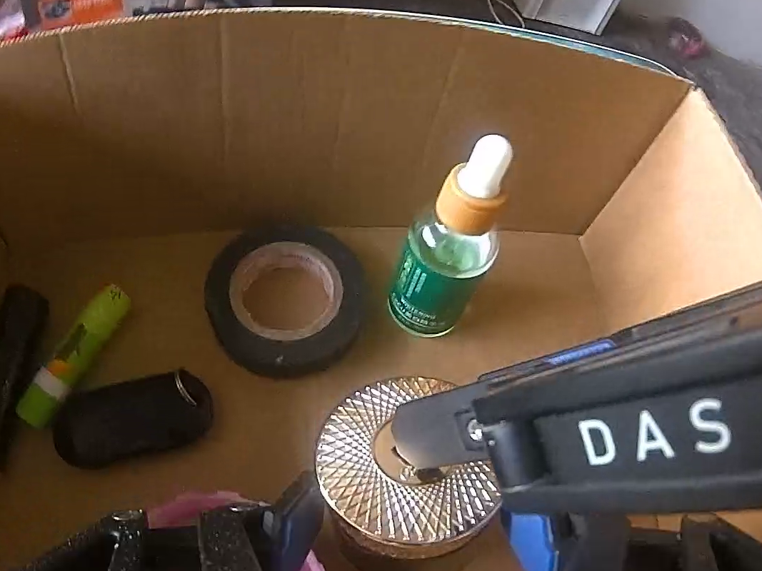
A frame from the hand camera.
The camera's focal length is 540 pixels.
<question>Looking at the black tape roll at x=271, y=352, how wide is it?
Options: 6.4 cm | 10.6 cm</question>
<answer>6.4 cm</answer>
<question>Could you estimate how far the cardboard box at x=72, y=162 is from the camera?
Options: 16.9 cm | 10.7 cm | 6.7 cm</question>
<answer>16.9 cm</answer>
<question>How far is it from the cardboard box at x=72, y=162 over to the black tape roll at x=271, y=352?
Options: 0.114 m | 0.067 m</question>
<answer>0.114 m</answer>
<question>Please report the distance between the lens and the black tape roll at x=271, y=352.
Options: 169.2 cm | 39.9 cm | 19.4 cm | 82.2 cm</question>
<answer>19.4 cm</answer>
